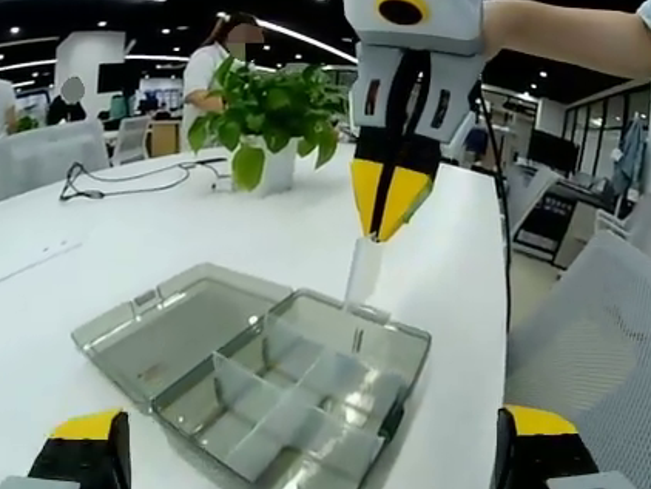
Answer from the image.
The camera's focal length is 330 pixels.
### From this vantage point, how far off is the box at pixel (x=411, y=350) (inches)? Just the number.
8.8

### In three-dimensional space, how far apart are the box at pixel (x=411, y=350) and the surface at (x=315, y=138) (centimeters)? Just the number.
53.7

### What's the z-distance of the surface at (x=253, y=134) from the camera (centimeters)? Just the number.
62.5

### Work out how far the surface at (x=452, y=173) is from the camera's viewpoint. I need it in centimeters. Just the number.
141.6

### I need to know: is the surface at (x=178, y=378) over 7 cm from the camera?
Yes

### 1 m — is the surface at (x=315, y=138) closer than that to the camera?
Yes

